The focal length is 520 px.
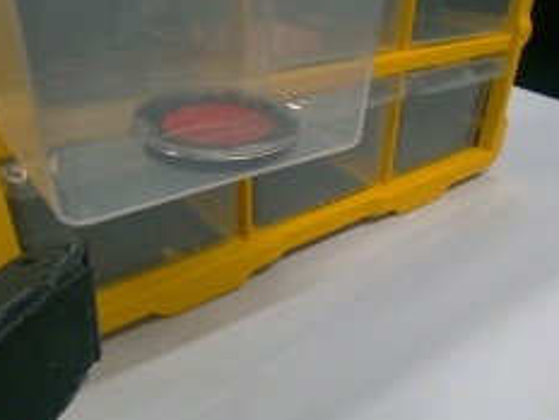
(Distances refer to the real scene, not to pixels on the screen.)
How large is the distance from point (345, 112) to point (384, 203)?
18.9 cm

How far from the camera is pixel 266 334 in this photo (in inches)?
11.16

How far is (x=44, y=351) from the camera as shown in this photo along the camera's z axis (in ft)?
0.244

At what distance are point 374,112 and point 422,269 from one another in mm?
108

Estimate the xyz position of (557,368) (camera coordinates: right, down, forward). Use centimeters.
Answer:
(14.7, 8.3, 26.5)

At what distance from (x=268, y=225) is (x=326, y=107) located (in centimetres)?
14.7

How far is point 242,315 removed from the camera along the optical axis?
297 mm

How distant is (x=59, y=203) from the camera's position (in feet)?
0.475

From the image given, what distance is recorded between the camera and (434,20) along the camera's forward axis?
0.340 meters

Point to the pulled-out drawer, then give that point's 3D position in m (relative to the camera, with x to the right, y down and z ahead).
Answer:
[181,54], at (-0.027, -0.043, 0.148)

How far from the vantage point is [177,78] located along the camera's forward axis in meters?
0.151

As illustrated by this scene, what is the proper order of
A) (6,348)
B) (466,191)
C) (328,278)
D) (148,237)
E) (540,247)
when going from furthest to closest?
(466,191) → (540,247) → (328,278) → (148,237) → (6,348)

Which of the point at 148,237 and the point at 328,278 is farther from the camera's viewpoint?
the point at 328,278

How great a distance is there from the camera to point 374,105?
1.052ft

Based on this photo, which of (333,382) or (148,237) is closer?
(333,382)

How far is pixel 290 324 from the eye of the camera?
0.290m

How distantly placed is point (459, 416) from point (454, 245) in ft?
0.486

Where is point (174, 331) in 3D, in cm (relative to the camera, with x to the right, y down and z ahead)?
(-5.6, 6.6, 28.4)
